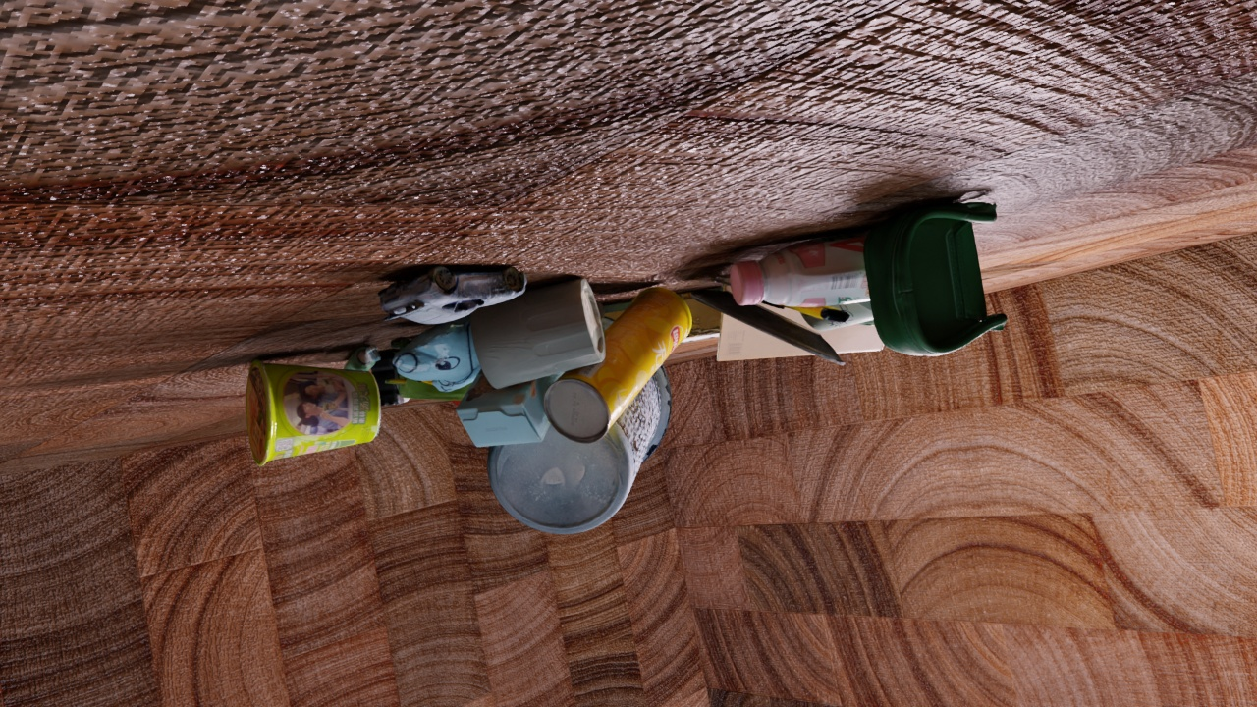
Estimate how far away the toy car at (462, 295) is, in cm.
66.9
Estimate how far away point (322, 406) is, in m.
0.92
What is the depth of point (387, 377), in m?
1.11
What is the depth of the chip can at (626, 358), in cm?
90.9
